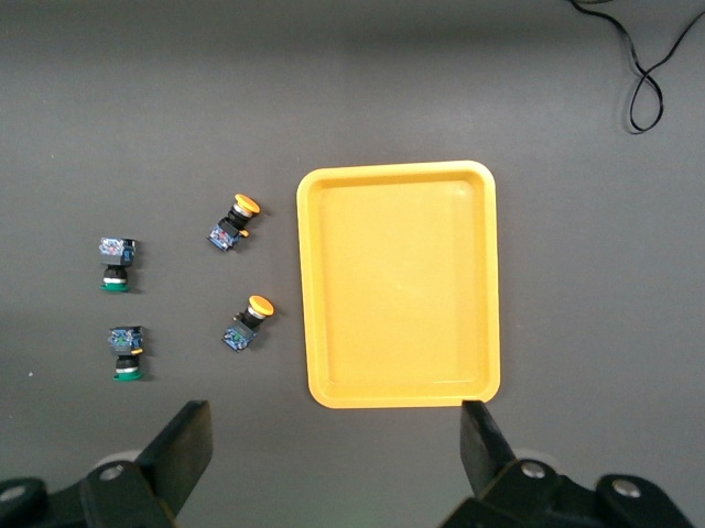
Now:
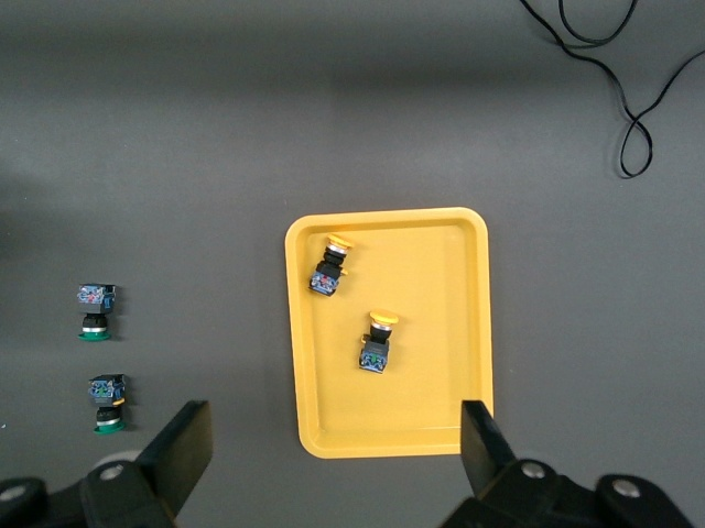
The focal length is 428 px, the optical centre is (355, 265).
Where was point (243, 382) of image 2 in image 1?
[256, 334]
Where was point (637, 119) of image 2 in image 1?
[647, 73]
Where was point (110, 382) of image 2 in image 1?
[129, 331]
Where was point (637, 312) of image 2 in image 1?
[645, 268]
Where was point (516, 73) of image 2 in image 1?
[525, 29]
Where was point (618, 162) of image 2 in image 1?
[628, 117]
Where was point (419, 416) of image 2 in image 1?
[426, 369]
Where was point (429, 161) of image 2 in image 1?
[438, 117]
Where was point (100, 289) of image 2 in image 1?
[121, 242]
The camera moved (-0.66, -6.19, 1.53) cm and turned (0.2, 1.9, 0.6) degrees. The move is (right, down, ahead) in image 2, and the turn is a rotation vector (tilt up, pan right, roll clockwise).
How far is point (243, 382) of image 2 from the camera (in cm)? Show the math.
Match in image 1: (256, 334)
Lens distortion: small
With the camera's turn undone = (256, 334) rotated by (-0.2, -1.9, -0.6) degrees = (242, 337)
Shift in y = 337 - 382 = -45 px
Pixels from centre = 337 - 265 = 72 px
Depth = (focal length × move down - pixels from centre × move ahead) / shift = (428 × (-6.19) - 72 × 1.53) / (-45) = (-2649.32 - 110.16) / (-45) = -2759.48 / (-45) = 61.3 cm
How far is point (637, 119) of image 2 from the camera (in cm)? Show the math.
Match in image 1: (647, 73)
Lens distortion: small
With the camera's turn undone = (647, 73) rotated by (-0.2, -1.9, -0.6) degrees = (624, 76)
Shift in y = 76 - 119 = -43 px
Pixels from centre = 76 - 265 = -189 px
Depth = (focal length × move down - pixels from centre × move ahead) / shift = (428 × (-6.19) - (-189) × 1.53) / (-43) = (-2649.32 - (-289.17)) / (-43) = -2360.15 / (-43) = 54.9 cm
